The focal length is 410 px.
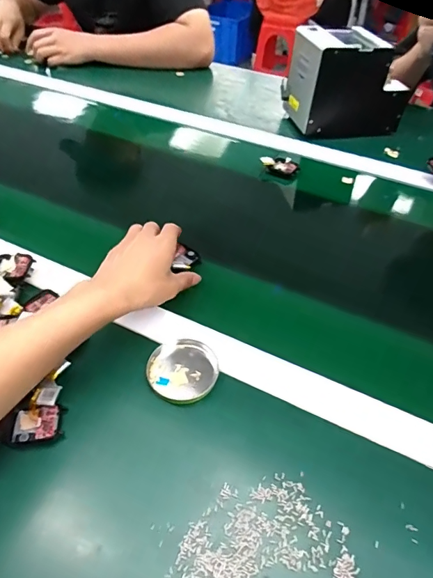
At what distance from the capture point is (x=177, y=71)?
95.7 cm

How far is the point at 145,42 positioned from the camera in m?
0.91

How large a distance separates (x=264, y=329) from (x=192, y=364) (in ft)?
1.48

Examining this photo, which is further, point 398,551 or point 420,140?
point 420,140

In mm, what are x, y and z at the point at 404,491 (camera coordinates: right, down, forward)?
(149, 161, 327)

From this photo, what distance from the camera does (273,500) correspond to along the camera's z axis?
1.053 feet

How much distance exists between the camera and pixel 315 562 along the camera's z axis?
0.964 feet

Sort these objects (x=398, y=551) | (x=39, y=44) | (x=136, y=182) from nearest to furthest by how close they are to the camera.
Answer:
(x=398, y=551) → (x=39, y=44) → (x=136, y=182)

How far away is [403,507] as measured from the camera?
12.63 inches

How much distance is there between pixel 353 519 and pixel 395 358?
1.353 ft

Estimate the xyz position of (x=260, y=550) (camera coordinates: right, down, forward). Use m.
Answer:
(0.031, 0.189, 0.298)

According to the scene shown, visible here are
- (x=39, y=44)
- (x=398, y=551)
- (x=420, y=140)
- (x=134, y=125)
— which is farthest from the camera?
(x=134, y=125)

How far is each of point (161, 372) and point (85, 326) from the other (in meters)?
0.09

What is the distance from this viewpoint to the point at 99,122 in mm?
1266

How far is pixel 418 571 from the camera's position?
0.29 meters

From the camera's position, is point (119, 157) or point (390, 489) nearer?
point (390, 489)

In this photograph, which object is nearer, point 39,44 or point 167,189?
point 39,44

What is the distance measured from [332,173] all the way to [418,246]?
0.35 meters

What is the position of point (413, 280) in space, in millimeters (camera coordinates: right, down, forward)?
(493, -20, 1035)

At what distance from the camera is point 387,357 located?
68.5 centimetres

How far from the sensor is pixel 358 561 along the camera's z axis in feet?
0.96

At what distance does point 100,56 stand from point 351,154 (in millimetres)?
606

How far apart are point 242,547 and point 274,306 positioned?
55.7cm
